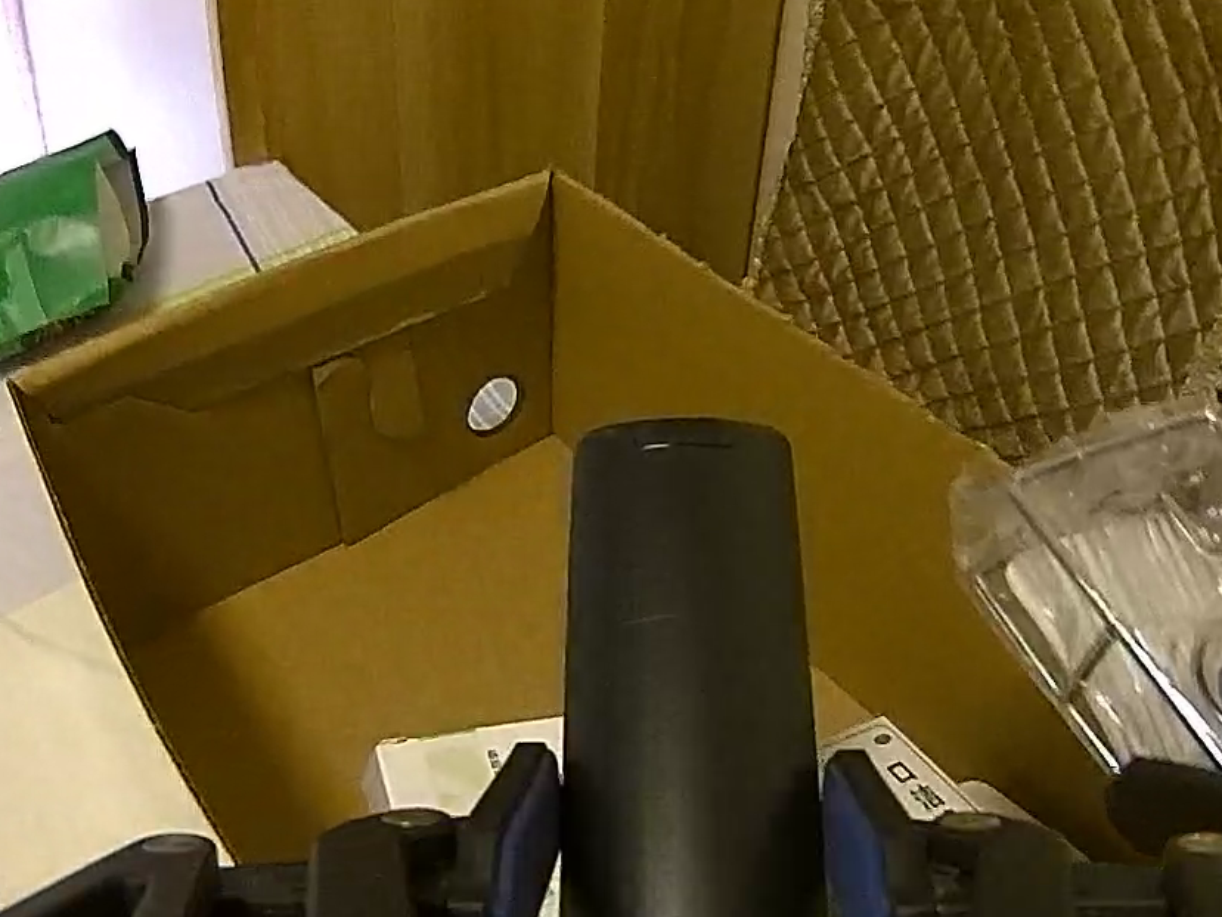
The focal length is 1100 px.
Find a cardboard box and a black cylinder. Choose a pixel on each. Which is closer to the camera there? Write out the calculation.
Cardboard box: at (316, 570), depth ~ 41.0 cm
Black cylinder: at (692, 911), depth ~ 13.6 cm
Depths: 13.6 < 41.0
Answer: black cylinder
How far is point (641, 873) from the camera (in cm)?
14.0
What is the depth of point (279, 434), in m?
0.367
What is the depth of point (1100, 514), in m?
0.191
